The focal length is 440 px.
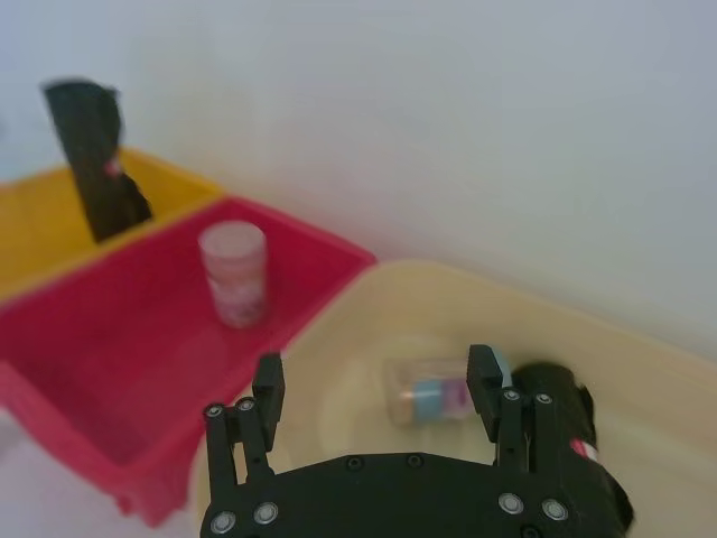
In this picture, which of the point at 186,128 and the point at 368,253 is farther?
the point at 186,128

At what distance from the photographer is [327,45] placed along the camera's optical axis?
35.5cm

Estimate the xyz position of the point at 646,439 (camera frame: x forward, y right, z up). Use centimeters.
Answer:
(31.1, 20.5, -12.2)

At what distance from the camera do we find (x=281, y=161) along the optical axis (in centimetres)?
45.0

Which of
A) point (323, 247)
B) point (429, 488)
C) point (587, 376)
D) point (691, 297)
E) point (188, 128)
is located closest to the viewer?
point (429, 488)

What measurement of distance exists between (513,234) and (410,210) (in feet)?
0.304

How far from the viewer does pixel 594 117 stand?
0.866ft

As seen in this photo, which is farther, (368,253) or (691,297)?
(368,253)

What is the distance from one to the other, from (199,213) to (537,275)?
0.296m

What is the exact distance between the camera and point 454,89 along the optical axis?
308 mm

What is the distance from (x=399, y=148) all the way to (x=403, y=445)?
23.0 cm

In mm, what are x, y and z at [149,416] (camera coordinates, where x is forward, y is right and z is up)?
(309, -149, -104)

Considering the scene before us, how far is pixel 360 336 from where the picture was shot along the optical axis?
0.350 m

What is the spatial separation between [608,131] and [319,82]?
23.1 cm

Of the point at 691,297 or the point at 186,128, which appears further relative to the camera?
the point at 186,128

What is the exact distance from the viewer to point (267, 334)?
37.5 cm

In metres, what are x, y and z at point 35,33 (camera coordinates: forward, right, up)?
(0.581, -0.433, 0.315)

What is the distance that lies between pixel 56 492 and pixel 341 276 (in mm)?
241

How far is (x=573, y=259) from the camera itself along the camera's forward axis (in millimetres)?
322

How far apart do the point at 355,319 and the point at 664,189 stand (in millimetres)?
219

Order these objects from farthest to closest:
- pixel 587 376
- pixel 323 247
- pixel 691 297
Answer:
pixel 323 247
pixel 587 376
pixel 691 297

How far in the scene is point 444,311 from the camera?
359 millimetres

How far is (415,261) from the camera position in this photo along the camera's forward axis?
13.72 inches
